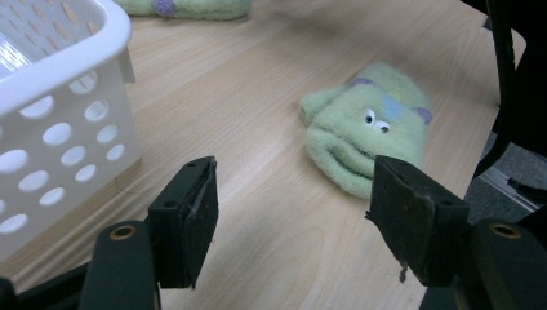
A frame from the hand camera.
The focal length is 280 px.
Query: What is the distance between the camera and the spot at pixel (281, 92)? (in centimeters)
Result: The spot at pixel (281, 92) is at a depth of 20.5 centimeters.
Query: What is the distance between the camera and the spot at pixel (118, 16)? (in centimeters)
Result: The spot at pixel (118, 16) is at a depth of 8.9 centimeters.
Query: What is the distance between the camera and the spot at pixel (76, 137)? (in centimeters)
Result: The spot at pixel (76, 137) is at a depth of 10.4 centimeters.
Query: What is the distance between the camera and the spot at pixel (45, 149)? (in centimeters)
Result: The spot at pixel (45, 149) is at a depth of 9.6 centimeters.
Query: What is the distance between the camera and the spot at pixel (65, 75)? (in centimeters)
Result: The spot at pixel (65, 75) is at a depth of 7.4 centimeters.
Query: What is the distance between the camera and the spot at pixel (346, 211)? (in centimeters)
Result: The spot at pixel (346, 211) is at a depth of 16.4 centimeters.
